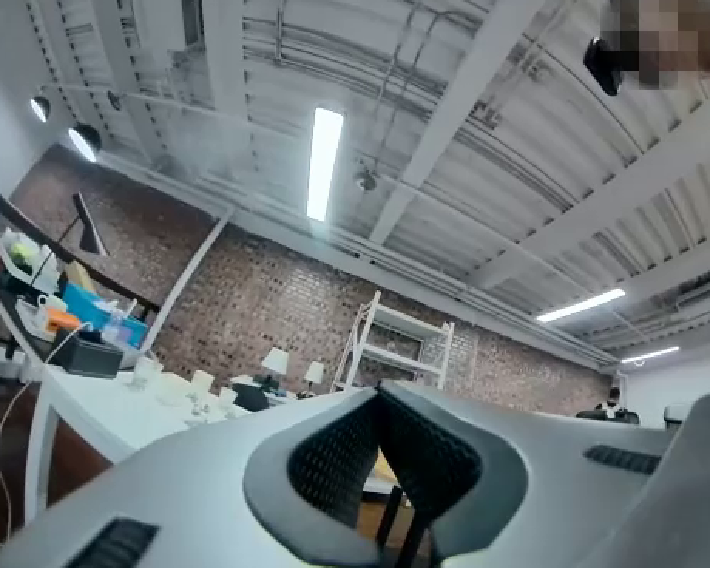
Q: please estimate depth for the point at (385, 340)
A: 2.84m
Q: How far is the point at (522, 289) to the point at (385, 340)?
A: 2.21m
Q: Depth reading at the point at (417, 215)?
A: 2.52m
